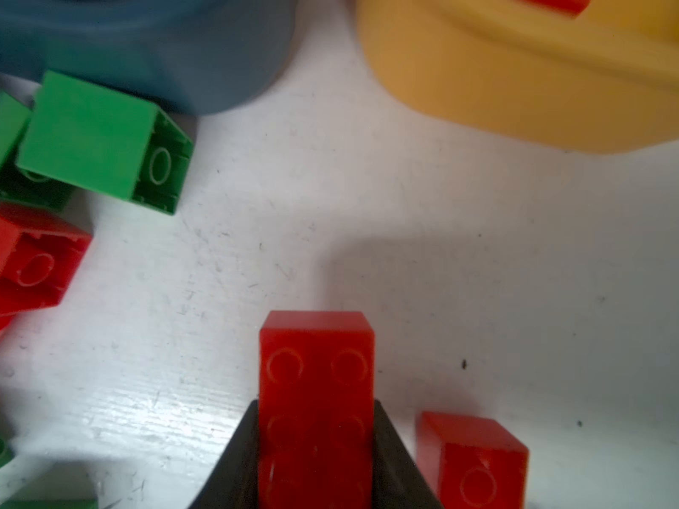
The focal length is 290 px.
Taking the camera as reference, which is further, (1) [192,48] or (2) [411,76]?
(2) [411,76]

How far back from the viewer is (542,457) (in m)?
0.13

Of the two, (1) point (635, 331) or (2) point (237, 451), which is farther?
(1) point (635, 331)

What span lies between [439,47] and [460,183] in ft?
0.20

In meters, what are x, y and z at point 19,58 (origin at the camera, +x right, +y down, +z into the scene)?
(-0.101, -0.058, 0.080)

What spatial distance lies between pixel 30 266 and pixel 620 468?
252 millimetres

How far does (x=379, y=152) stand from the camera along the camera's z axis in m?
0.13

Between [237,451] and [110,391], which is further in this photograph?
[110,391]

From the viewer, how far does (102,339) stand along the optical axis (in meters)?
0.11

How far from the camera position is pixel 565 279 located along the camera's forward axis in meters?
0.14

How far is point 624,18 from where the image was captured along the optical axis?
137 mm

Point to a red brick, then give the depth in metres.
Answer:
(317,352), 0.075 metres

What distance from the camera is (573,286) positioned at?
0.444ft

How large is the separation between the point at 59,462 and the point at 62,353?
0.138ft

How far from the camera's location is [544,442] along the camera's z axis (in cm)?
13.2

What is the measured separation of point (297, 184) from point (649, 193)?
0.517ft

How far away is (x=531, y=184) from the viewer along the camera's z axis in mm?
134

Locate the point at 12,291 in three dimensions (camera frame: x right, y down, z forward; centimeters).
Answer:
(-12.0, 1.3, 9.4)
